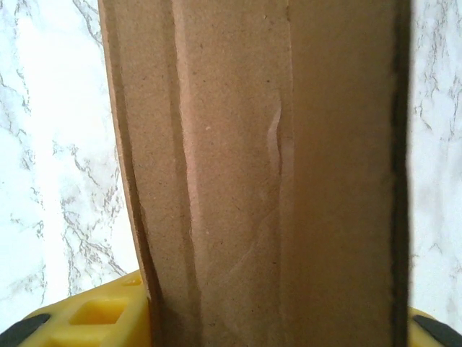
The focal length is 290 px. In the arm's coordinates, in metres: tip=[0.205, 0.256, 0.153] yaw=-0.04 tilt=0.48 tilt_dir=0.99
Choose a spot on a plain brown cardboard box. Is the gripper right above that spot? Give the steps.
Plain brown cardboard box: pixel (258, 110)
Spot straight below the gripper: (232, 285)
Gap right in the image: about -0.001 m
Gap up in the image: about 0.051 m
Image right, in the arm's axes = (cos(yaw), sin(yaw)) = (cos(-0.04), sin(-0.04)) = (0.999, -0.040)
Image up, in the arm's axes = (-sin(yaw), cos(yaw)) = (0.040, 0.999)
Move = gap right * image right + gap up * image up = -0.001 * (0.999, -0.040) + 0.051 * (0.040, 0.999) = (0.001, 0.051) m
Target = tip + move = (0.205, 0.256) + (0.001, 0.051) = (0.206, 0.307) m
Distance to move = sqrt(0.001^2 + 0.051^2) = 0.051 m
Lined up (within 0.02 m)? 0.051 >= 0.02, so no
